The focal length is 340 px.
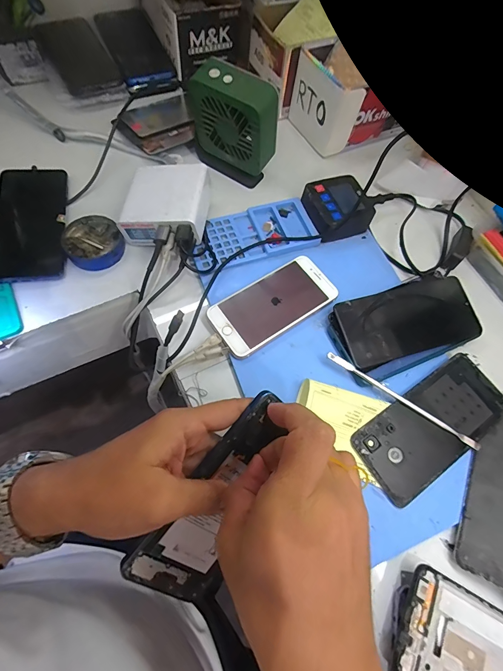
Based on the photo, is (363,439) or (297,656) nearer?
(297,656)

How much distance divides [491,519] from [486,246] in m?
0.300

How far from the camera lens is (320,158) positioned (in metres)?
0.491

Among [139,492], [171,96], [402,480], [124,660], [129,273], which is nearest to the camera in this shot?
[139,492]

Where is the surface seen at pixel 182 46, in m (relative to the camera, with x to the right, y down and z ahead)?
(-0.095, -0.399, 0.465)

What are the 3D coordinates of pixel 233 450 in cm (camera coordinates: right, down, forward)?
(-1.4, 8.6, 25.2)

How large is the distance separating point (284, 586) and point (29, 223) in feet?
2.511

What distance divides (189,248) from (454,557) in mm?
378

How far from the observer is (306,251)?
0.397 m

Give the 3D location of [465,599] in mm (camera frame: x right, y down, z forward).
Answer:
(165, 203, 260)

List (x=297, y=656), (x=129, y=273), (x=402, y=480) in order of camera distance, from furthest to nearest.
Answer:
1. (x=129, y=273)
2. (x=402, y=480)
3. (x=297, y=656)

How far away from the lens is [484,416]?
33.0 cm

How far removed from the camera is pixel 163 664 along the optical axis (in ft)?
0.866

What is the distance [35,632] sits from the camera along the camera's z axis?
24.0 centimetres

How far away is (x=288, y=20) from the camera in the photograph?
1.545ft

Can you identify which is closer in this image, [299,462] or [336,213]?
[299,462]

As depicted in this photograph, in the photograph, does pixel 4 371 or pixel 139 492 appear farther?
pixel 4 371

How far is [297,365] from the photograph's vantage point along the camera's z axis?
0.344m

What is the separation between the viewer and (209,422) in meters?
0.243

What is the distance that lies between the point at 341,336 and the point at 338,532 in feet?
0.685

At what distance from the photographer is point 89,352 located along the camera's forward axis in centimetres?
43.3

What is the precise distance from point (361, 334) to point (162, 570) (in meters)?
0.268

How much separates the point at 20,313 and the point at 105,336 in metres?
0.095
